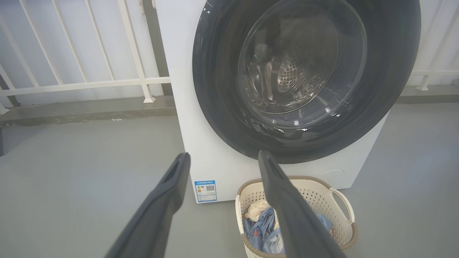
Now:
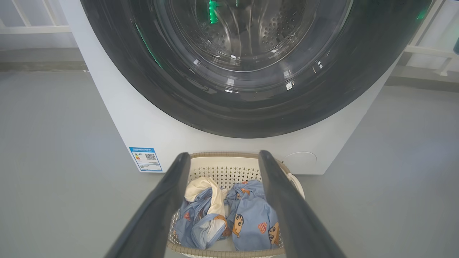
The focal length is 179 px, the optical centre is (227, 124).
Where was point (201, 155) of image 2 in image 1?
[255, 181]
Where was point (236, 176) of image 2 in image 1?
hidden
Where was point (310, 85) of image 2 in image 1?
[340, 118]
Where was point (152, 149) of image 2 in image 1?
[213, 181]
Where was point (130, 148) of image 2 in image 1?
[195, 182]
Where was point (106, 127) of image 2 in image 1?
[151, 167]
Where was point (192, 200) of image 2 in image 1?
[256, 219]
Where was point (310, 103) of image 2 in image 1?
[343, 132]
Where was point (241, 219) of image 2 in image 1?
hidden
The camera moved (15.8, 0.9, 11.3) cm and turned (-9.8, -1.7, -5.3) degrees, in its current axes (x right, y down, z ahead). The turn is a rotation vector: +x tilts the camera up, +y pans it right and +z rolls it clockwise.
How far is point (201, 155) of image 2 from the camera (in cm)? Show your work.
In image 1: (255, 181)
Lens distortion: small
With the camera's turn undone = (255, 181) rotated by (9.8, 1.7, 5.3) degrees = (255, 151)
Shift in x = 255 − 201 = 54 px
Pixels from centre = 255 − 227 = 28 px
Depth = (focal length × move right − pixels from centre × move ahead) / shift = (179 × 15.8 − 28 × 11.3) / 54 = (2828.2 − 316.4) / 54 = 2511.8 / 54 = 46.5 cm
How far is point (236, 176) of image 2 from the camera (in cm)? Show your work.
In image 1: hidden, so can't triangulate
Estimated depth ≈ 49.9 cm
